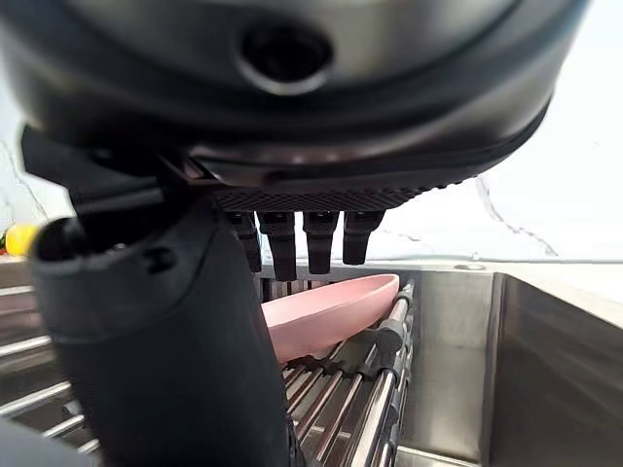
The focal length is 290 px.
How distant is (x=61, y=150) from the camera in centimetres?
5.1

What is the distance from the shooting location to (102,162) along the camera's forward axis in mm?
52

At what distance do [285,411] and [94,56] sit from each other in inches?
3.35

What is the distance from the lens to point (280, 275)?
0.17 m

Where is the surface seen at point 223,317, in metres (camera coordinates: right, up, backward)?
(-0.018, -0.015, -0.059)

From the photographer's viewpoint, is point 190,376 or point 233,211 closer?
point 190,376

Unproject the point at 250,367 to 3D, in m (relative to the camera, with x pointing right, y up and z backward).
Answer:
(-0.013, -0.027, -0.065)

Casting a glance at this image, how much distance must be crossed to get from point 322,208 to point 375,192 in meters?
0.02

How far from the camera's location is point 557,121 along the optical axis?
384 millimetres

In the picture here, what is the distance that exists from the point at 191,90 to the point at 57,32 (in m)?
0.02

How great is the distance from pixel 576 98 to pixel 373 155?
1.586 feet

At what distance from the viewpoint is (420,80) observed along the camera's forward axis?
0.05 m

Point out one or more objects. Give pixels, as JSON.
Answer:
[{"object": "pink plate", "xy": [331, 308]}]

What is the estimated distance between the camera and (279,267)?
0.17m

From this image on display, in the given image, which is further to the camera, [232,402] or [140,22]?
[232,402]

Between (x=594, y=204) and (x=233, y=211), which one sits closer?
(x=233, y=211)

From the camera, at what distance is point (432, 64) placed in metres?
0.04

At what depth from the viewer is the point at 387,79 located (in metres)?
0.05
